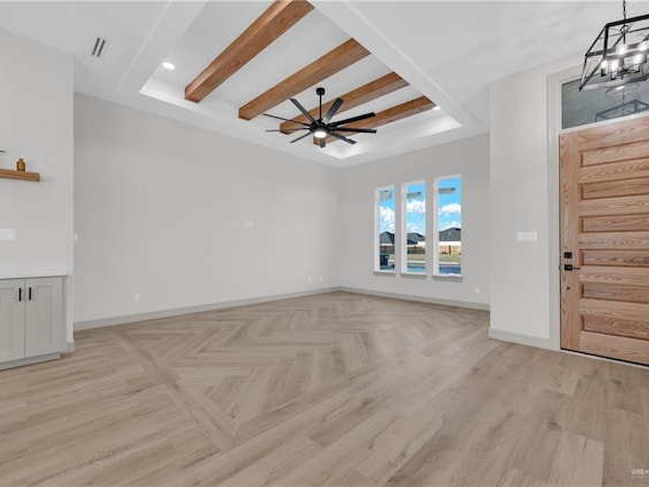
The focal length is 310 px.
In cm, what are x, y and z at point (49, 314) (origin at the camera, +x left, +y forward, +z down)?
(282, 323, 73)

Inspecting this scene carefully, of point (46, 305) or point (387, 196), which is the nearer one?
point (46, 305)

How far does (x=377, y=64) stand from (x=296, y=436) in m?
4.26

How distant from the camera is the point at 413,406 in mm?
2189

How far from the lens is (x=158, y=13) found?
115 inches

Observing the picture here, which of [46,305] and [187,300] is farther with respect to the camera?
[187,300]

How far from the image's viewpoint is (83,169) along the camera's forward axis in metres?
4.41

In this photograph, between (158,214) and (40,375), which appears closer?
(40,375)

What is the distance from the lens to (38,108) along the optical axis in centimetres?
334

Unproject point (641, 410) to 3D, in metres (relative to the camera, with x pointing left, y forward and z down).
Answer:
(-2.20, 2.08, 1.16)

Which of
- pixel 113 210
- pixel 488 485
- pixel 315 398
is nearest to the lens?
pixel 488 485

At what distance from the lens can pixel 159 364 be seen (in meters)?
3.04

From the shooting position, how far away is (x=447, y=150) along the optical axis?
6130 millimetres

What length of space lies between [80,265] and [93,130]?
1926mm

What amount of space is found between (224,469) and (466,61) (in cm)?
432

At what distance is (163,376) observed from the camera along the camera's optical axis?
2.75 metres

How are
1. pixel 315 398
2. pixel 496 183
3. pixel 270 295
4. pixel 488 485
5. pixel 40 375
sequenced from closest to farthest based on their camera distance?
1. pixel 488 485
2. pixel 315 398
3. pixel 40 375
4. pixel 496 183
5. pixel 270 295

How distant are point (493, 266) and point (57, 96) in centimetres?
543

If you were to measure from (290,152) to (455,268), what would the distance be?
4.31 m

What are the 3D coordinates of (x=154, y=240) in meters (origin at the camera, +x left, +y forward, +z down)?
(2.74, 5.04, -0.05)

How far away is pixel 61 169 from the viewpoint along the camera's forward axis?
3.47 m

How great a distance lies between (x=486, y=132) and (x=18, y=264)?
684 centimetres

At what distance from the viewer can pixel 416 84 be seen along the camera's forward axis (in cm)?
394
